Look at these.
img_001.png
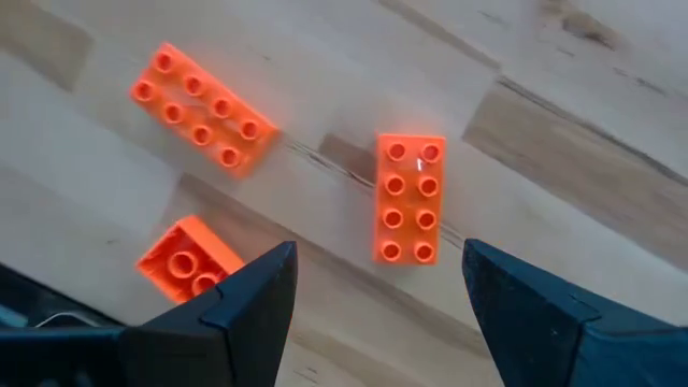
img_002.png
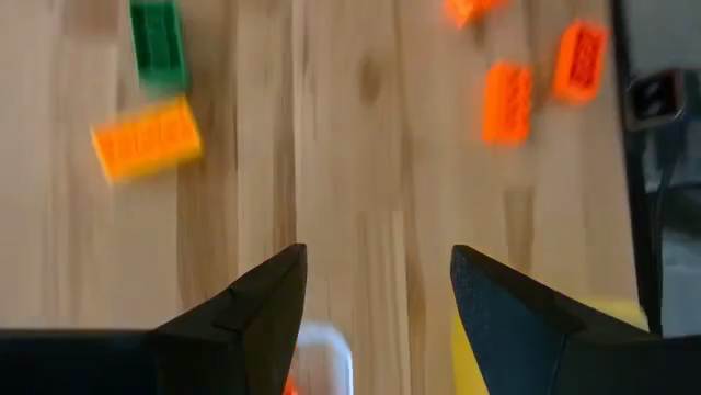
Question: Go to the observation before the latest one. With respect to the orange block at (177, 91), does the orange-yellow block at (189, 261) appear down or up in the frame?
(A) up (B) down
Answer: (B) down

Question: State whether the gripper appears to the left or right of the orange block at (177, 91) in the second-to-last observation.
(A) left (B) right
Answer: (B) right

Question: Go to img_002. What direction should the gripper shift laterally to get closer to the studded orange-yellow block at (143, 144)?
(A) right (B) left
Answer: (B) left

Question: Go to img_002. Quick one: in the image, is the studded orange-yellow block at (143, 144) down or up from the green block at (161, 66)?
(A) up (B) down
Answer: (B) down

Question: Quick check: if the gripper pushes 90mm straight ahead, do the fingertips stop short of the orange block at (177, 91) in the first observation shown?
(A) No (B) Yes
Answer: (A) No

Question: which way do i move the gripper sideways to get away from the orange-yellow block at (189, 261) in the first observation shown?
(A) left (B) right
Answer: (B) right

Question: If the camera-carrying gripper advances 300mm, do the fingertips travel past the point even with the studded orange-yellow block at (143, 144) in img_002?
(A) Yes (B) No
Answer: (A) Yes

